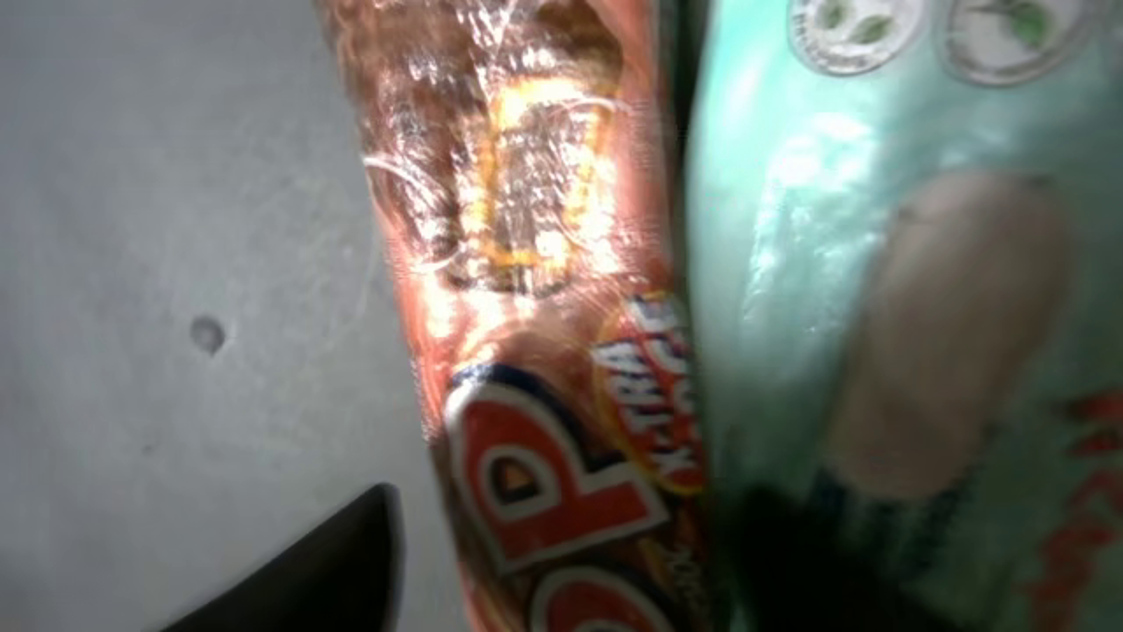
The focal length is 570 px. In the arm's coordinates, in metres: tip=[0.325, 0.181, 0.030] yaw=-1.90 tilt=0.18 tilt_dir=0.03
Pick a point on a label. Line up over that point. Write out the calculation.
Label: pixel (634, 378)
Spot straight below the gripper: (559, 518)
Gap right in the image ≈ 0.010 m
Gap up in the image ≈ 0.031 m
Image right, in the arm's axes = (cos(yaw), sin(yaw)) = (cos(-1.90), sin(-1.90)) = (-0.323, -0.946)
Image up, in the arm's axes = (-sin(yaw), cos(yaw)) = (0.946, -0.323)
Move = gap right × image right + gap up × image up = 0.010 × (-0.323, -0.946) + 0.031 × (0.946, -0.323) = (0.026, -0.019) m
New position = tip + move = (0.325, 0.181) + (0.026, -0.019) = (0.351, 0.162) m
Length of the move = √(0.026² + (-0.019)²) = 0.032 m
Lined up already (within 0.02 m)? 0.032 ≥ 0.02, so no
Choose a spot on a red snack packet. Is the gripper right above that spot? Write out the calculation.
Red snack packet: pixel (504, 88)
Spot straight below the gripper: (559, 518)
Gap right in the image ≈ -0.006 m
Gap up in the image ≈ 0.065 m
Image right, in the arm's axes = (cos(yaw), sin(yaw)) = (cos(-1.90), sin(-1.90)) = (-0.323, -0.946)
Image up, in the arm's axes = (-sin(yaw), cos(yaw)) = (0.946, -0.323)
Move = gap right × image right + gap up × image up = -0.006 × (-0.323, -0.946) + 0.065 × (0.946, -0.323) = (0.063, -0.015) m
New position = tip + move = (0.325, 0.181) + (0.063, -0.015) = (0.388, 0.166) m
Length of the move = √(0.063² + (-0.015)²) = 0.065 m
Lined up (within 0.02 m)? 0.065 ≥ 0.02, so no
